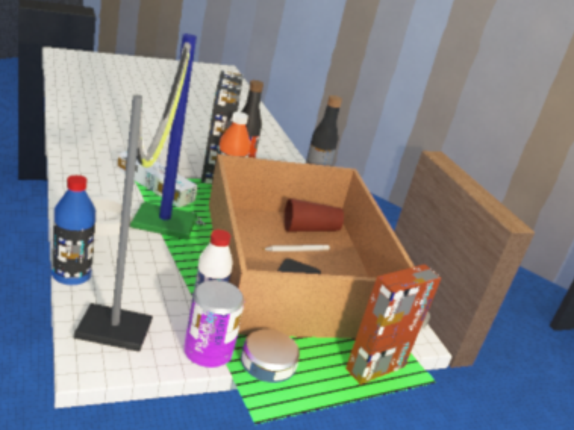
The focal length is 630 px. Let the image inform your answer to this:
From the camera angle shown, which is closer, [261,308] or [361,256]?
[261,308]

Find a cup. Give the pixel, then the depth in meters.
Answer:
(311, 217), 1.260 meters

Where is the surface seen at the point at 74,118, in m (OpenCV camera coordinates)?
(-0.526, -0.239, 1.550)

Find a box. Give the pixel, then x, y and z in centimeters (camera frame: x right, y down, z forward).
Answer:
[221, 118], at (-13.8, -20.4, 132.4)

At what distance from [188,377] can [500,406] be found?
1.773 metres

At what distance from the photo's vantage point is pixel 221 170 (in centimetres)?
120.7

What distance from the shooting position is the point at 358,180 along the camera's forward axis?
1.305 metres

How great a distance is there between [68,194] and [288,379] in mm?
431

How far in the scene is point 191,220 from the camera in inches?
48.36

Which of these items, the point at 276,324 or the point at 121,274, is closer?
the point at 121,274

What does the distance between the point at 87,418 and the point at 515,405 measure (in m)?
1.528

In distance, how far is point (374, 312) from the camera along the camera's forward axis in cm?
90.5

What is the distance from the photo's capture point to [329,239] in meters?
1.298

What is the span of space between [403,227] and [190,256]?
5.760 ft

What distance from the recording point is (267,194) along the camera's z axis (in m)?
1.327

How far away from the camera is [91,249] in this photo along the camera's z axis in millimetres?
1005

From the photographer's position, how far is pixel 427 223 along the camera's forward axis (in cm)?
259.6

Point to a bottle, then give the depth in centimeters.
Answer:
(326, 135), 139.7 centimeters

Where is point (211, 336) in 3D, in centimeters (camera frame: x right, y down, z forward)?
(-10.6, 17.1, 88.4)
